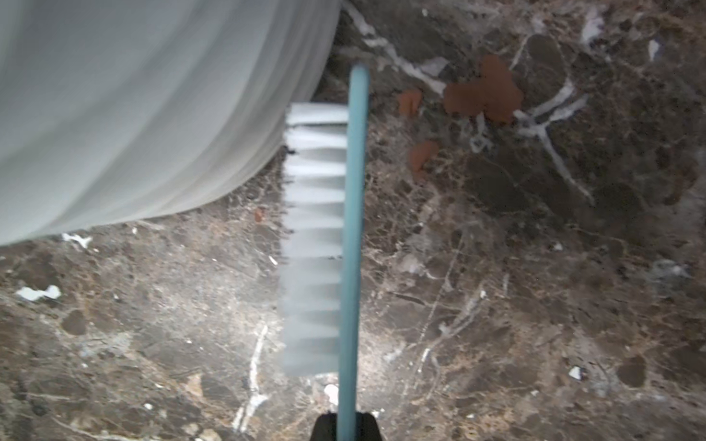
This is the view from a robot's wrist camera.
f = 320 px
d(the brush located at (353, 244), the point at (290, 385)): 6.0in
d(the point at (45, 337), the point at (371, 180)): 8.9in
d(the point at (676, 150), the point at (104, 231)): 12.3in
d(the point at (669, 273), the point at (666, 11)): 4.7in
distance from camera to the point at (666, 11): 6.5in
depth at the brush located at (353, 244): 2.8in
